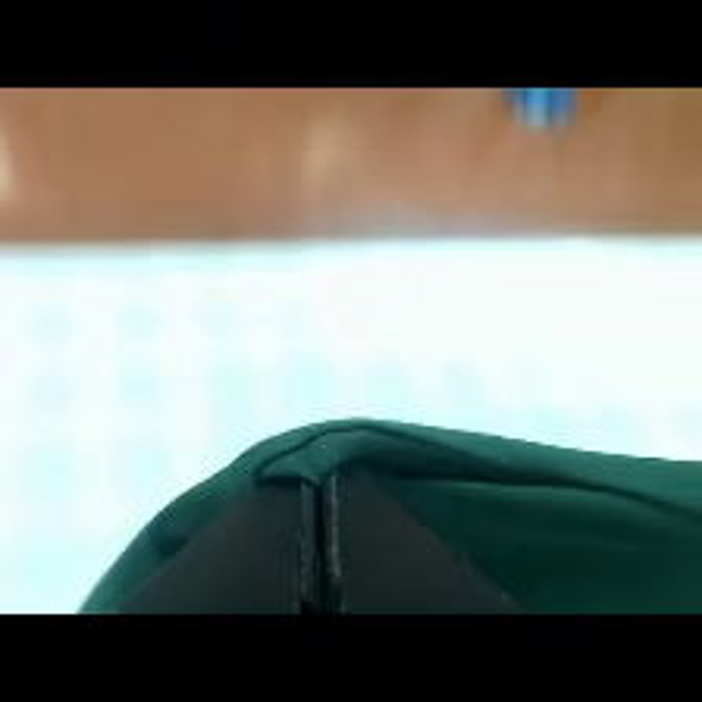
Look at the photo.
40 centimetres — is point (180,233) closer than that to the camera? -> Nope.
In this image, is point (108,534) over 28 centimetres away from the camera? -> Yep.
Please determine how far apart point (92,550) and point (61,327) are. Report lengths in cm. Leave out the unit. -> 20.6
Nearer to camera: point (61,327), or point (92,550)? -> point (92,550)
